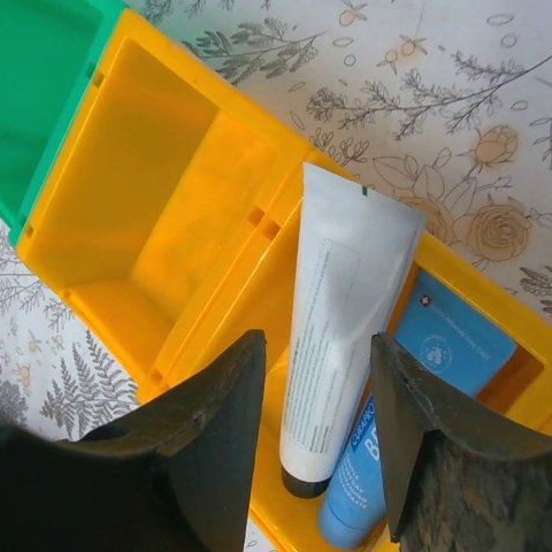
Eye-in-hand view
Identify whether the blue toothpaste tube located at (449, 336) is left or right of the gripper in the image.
right
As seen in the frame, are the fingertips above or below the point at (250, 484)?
Above
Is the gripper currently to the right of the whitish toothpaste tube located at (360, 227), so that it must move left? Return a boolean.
False
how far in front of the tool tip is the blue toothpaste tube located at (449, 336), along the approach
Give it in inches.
0.6
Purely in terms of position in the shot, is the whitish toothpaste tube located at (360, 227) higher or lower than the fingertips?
Higher
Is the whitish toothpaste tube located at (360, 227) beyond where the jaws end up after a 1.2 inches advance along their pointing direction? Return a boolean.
True
